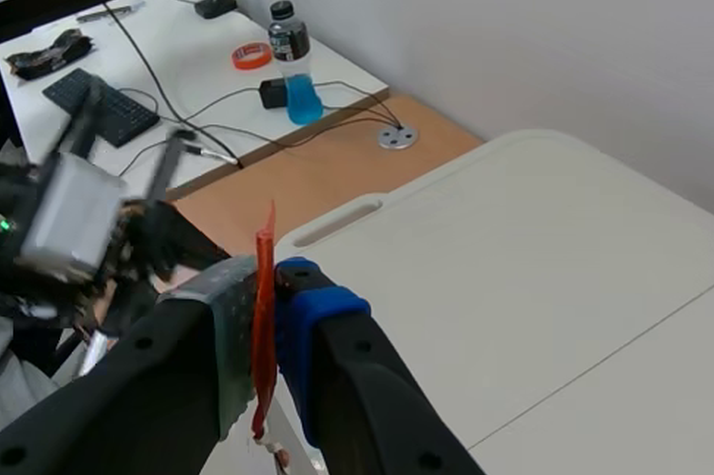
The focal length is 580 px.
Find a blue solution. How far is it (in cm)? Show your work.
Location: (304, 107)
Edges: (303, 75), (306, 123)
Span in the image = sqrt((306 - 303)^2 + (123 - 75)^2) = 48 px
True span: about 9.1 cm
Distance from the camera = focal length * true span / span in the image = 580 * 9.1 / 48 = 110.0 cm
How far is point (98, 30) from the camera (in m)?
1.642
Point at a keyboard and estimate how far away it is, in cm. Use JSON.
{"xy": [128, 119], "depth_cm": 122.5}
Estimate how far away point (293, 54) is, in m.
1.027
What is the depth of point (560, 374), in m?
0.436
